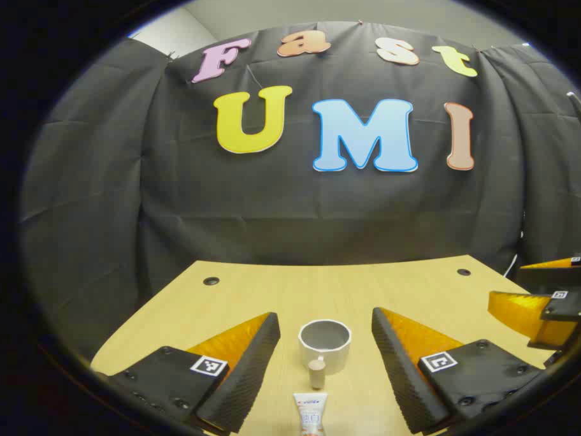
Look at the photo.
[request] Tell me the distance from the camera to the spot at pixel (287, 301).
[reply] Approx. 53.1 centimeters
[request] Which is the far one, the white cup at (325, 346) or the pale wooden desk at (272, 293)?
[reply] The pale wooden desk
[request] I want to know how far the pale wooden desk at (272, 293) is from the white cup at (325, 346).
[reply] Approx. 28.3 centimeters
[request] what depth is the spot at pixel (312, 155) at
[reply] Approx. 72.3 centimeters
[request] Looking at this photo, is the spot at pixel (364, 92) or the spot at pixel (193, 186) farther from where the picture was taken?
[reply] The spot at pixel (193, 186)
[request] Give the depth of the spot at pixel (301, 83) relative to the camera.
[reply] Approx. 65.8 centimeters
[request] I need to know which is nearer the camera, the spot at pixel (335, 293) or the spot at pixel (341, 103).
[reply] The spot at pixel (335, 293)
